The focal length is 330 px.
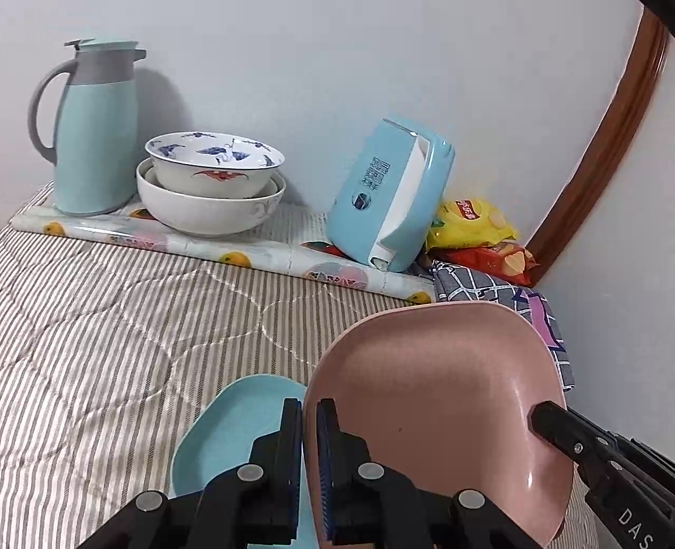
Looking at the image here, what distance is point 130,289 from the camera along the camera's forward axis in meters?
0.289

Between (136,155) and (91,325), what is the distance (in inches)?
10.26

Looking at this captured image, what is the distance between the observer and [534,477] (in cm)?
13.1

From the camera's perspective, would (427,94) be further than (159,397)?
Yes

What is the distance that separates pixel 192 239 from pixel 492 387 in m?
0.332

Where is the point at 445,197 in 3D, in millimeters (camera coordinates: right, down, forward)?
(202, -148, 578)

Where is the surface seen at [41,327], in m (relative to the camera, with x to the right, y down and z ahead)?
(-0.284, 0.038, 0.214)

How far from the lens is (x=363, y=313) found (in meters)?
0.392

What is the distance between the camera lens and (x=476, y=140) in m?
0.513

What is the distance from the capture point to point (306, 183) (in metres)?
0.530

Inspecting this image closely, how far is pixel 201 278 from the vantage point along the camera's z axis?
1.108ft

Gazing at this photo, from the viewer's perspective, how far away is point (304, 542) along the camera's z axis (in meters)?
0.172

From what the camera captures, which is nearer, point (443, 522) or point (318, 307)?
point (443, 522)

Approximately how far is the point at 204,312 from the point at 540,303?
52.5cm

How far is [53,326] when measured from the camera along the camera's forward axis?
22.0 centimetres

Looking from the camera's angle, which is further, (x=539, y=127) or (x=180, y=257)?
(x=539, y=127)

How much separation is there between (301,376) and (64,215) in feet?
1.245
